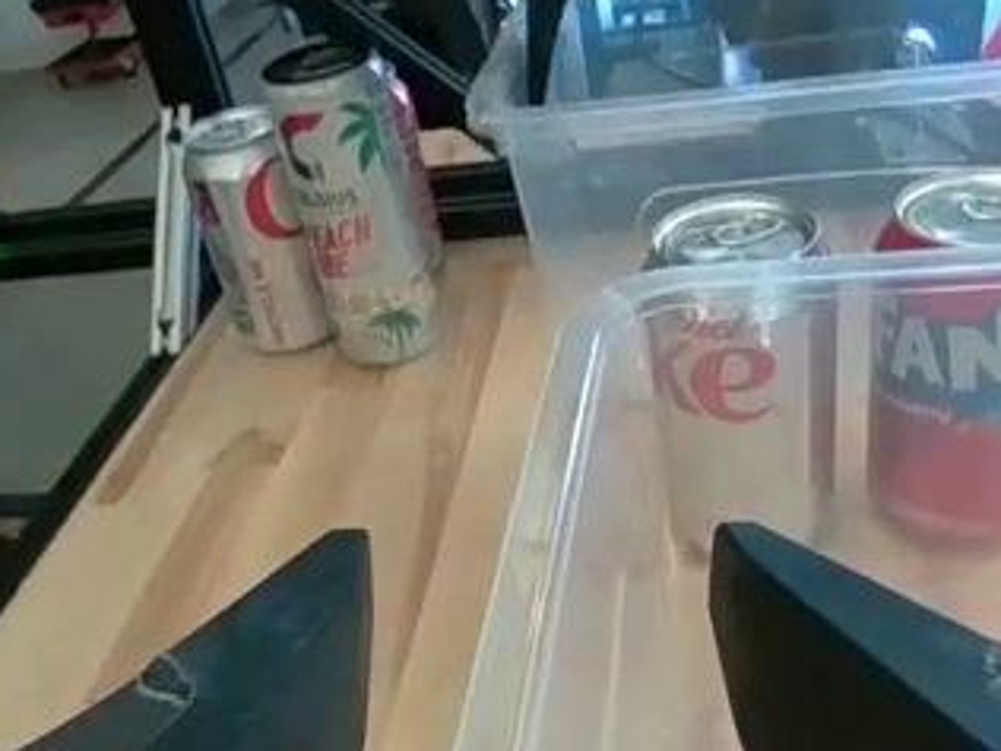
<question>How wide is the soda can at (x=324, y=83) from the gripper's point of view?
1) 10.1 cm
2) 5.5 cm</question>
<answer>2) 5.5 cm</answer>
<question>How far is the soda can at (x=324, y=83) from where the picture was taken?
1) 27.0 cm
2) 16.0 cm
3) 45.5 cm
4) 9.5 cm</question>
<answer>3) 45.5 cm</answer>
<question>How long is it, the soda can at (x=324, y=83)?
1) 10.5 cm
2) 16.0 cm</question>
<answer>2) 16.0 cm</answer>
